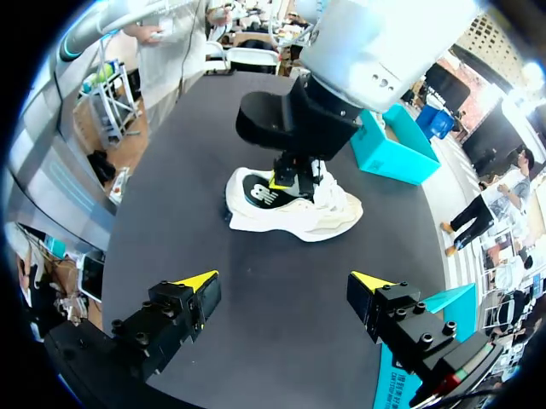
The point at <397, 297> has a depth from the camera of 2.5 in.
Depth comparison of the point at <403, 225> and the point at <243, 230>: the farther is the point at <403, 225>.
Relative to the camera, the point at <303, 118> sits at a depth of 5.7 in.
The z-distance from the camera to the point at <202, 183> is 14.9 in.
Measured from the camera, the point at <314, 67> is 4.1 in away.
From the viewpoint of this photo, the point at <360, 99> is 4.3 in away.
distance from the point at <303, 118> to the point at <403, 225> is roughly 18.6 in
